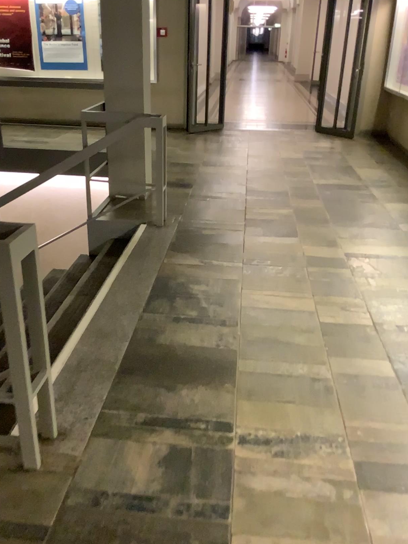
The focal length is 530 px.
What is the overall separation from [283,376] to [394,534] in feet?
3.03

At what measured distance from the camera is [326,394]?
95.7 inches

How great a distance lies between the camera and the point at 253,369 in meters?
2.60

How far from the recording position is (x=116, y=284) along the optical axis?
135 inches

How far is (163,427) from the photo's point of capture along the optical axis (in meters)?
2.19

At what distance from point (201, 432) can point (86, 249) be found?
276 centimetres

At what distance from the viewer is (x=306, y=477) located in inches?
76.9

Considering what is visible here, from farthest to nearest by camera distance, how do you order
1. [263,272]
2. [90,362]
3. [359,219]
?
[359,219] > [263,272] > [90,362]

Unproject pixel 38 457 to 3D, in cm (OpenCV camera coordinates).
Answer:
(-63, 71, 200)

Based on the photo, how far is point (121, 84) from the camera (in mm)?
4935

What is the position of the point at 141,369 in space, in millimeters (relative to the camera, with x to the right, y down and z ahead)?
(-305, 476, 2561)

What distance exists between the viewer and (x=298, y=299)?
3295 mm

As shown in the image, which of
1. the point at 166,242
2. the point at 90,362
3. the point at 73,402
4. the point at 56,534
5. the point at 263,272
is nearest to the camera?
the point at 56,534

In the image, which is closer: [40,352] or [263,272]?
[40,352]

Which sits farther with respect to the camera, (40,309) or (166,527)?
(40,309)

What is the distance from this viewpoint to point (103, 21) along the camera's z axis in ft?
15.9

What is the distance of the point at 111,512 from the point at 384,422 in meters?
1.20

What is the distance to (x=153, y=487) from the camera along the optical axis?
6.15 ft

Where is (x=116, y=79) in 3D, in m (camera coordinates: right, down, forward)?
(-0.82, -1.79, 4.93)

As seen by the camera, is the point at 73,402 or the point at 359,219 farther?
the point at 359,219

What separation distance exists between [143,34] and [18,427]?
12.7 ft

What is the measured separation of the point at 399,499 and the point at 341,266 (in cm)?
213

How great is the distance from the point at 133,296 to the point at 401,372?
1.59 metres
